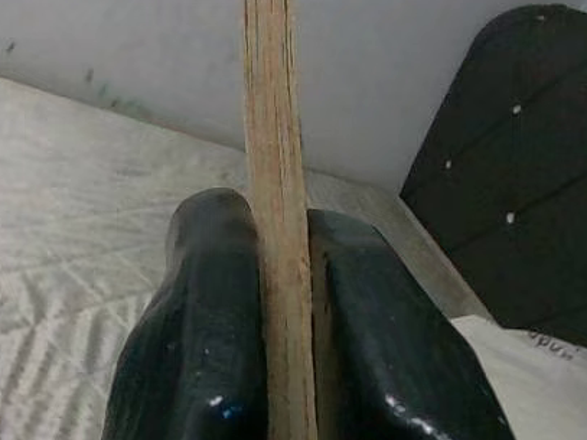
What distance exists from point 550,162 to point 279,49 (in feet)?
3.592

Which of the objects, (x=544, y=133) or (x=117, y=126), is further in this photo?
(x=117, y=126)

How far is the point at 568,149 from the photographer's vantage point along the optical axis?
1.048 meters

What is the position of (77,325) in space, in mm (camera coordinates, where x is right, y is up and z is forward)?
(-253, -124, 673)

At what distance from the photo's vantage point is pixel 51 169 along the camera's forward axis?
96.6 cm

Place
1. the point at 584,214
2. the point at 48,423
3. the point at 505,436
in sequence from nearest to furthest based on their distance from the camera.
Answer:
the point at 505,436 < the point at 48,423 < the point at 584,214

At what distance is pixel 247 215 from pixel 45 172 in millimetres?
966

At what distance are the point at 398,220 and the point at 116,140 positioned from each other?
0.659 metres

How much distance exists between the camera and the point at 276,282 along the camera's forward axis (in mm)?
78

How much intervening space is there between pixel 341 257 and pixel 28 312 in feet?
2.206

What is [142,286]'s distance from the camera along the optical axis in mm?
787

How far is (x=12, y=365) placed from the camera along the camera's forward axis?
58.6 cm

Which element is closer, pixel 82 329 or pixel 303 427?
pixel 303 427

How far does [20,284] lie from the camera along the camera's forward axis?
69.5cm

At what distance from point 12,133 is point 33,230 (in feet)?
1.065

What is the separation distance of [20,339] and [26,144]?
505mm

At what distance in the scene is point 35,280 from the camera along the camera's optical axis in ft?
2.331

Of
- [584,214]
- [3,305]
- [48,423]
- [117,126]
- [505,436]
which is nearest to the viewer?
[505,436]

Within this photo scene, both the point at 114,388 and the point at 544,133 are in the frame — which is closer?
the point at 114,388

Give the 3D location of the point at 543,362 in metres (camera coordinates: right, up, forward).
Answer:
(0.296, -0.169, 0.735)

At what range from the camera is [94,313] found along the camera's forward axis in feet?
2.305

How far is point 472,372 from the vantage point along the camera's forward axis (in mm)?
65

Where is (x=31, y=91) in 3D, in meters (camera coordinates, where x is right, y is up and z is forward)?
(-0.580, 0.284, 1.237)
